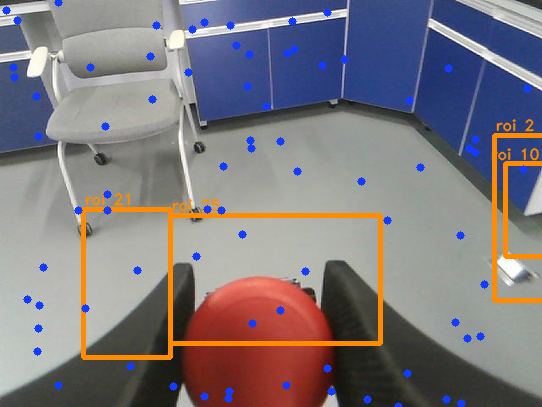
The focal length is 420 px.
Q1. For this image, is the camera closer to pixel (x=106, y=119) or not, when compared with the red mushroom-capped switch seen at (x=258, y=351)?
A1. nope

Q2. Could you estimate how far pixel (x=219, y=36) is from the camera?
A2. The depth is 1.94 m.

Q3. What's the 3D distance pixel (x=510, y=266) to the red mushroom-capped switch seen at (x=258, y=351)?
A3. roughly 1.54 m

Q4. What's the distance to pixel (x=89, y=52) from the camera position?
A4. I'd estimate 1.68 m.

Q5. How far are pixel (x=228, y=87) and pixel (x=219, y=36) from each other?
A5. Roughly 0.25 m.

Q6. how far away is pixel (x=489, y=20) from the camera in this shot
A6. 1.47 m or so.

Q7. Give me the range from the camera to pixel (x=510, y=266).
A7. About 1.38 m from the camera.

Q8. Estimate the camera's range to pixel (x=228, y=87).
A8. That's 2.09 m.

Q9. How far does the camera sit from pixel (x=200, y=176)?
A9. 1.96 m, roughly.

